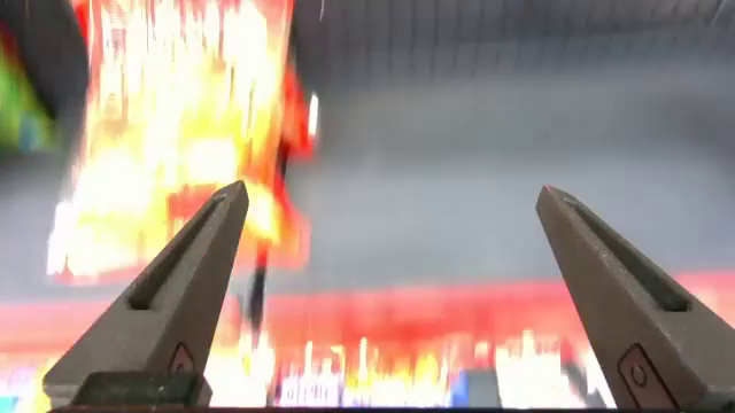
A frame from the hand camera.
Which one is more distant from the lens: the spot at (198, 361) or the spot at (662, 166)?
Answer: spot at (662, 166)
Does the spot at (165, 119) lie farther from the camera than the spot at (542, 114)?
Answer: no
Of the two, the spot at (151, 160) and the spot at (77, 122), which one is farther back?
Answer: spot at (77, 122)
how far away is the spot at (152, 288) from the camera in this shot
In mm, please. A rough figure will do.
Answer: 84
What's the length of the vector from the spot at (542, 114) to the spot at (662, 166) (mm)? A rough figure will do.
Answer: 112
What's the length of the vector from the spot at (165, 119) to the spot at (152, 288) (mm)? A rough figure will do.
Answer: 217
